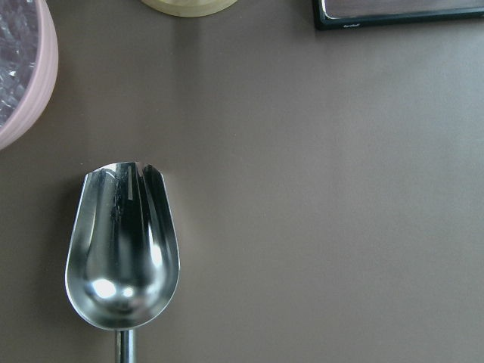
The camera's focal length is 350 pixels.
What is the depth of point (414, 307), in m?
0.360
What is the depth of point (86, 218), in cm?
31.2
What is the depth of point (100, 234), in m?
0.315
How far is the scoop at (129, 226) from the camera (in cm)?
30.7
